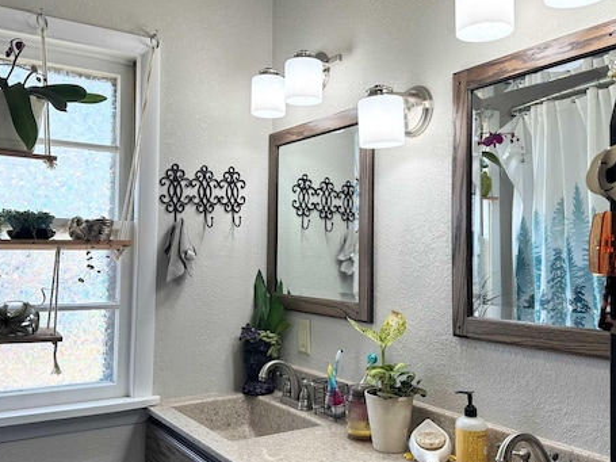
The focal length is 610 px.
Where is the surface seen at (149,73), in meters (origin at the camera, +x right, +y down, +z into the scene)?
(-0.58, -0.57, 2.21)

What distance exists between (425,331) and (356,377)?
0.37 meters

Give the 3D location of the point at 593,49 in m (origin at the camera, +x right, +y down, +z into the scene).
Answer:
(0.62, -0.40, 1.35)

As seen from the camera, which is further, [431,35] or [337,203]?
[337,203]

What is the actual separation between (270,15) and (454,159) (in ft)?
4.07

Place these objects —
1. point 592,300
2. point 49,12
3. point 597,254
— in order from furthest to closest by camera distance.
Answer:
point 49,12, point 592,300, point 597,254

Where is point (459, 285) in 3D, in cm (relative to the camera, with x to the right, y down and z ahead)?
(40, 14, 162)

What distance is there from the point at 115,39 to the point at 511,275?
5.12ft

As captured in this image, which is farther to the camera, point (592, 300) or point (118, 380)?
point (118, 380)

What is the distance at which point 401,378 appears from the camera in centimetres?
173

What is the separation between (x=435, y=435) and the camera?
158 cm

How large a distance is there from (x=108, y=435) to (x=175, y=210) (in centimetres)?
82

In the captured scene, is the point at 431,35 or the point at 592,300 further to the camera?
the point at 431,35

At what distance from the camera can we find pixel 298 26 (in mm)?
2368

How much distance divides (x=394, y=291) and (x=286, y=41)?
3.81 ft

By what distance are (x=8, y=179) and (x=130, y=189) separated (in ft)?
1.29

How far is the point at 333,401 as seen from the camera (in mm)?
1960

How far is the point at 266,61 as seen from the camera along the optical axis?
98.4 inches

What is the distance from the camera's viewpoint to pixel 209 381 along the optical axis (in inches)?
90.9

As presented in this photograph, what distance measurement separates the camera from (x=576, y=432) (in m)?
1.36

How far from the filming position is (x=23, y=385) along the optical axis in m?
2.01

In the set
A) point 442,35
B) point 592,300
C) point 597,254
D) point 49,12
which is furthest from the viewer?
point 49,12

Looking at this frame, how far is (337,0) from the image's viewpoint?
7.09ft
